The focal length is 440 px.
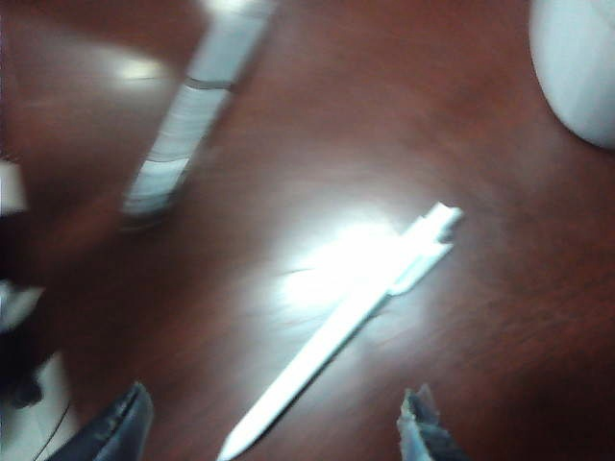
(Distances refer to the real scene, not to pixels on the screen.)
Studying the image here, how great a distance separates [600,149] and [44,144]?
310 millimetres

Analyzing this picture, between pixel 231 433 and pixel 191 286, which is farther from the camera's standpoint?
pixel 191 286

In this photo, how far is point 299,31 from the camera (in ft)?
0.780

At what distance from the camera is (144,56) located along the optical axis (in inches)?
10.70

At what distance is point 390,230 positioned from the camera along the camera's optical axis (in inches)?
7.78

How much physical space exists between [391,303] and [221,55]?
0.556 feet

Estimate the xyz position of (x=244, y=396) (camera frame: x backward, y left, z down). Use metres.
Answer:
(-0.205, 0.032, 0.078)

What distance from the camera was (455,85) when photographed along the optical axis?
0.202 meters

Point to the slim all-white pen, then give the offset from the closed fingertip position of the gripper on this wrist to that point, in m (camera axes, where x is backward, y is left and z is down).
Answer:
(336,331), offset (-0.099, -0.020, 0.009)

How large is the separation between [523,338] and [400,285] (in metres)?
0.051

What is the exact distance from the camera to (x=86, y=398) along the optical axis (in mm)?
234

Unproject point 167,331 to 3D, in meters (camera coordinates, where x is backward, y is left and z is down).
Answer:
(-0.225, 0.075, 0.053)

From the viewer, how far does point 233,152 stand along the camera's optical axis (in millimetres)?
235

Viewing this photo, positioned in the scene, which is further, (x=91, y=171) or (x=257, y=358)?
(x=91, y=171)

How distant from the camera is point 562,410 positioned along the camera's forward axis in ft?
0.533

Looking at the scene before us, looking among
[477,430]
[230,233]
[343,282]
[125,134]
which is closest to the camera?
[477,430]

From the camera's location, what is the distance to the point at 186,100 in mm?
253

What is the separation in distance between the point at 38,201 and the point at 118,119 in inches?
2.89
